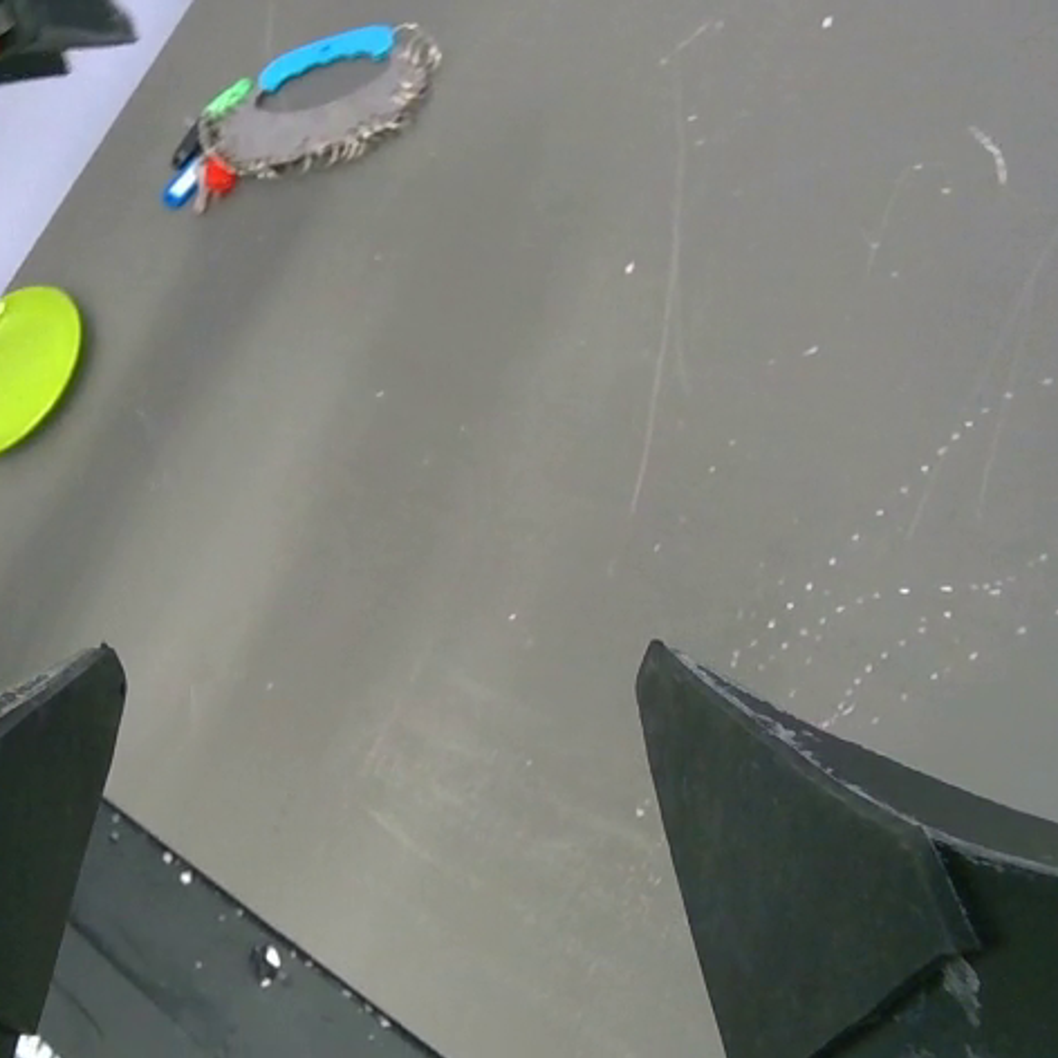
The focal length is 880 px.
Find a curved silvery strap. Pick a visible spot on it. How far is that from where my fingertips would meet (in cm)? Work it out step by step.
Where the fingertips would meet: at (379, 665), depth ≈ 14.9 cm
Curved silvery strap: at (258, 140), depth ≈ 67.3 cm
Forward = object depth - fingertip depth = 67.3 - 14.9 = 52.4 cm
Right of the fingertips ≈ -10.6 cm
Down from the fingertips ≈ -33.2 cm
Straight-line distance = √(forward² + right² + down²) = √(52.4² + (-10.6)² + (-33.2)²) = 62.9 cm
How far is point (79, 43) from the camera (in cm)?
42.7
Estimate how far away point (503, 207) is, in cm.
54.9
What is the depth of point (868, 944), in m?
0.078
